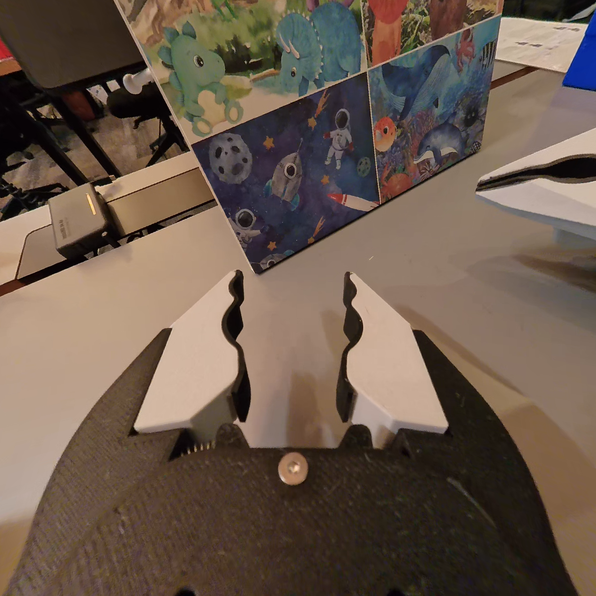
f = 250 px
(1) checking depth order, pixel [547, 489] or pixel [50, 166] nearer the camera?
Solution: Pixel [547, 489]
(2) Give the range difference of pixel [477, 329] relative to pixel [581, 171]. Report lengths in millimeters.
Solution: ~52mm
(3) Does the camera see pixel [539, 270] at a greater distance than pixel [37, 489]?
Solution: Yes
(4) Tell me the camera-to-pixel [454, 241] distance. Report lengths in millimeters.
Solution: ~224mm
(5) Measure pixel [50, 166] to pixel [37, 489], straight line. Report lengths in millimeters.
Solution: ~3261mm
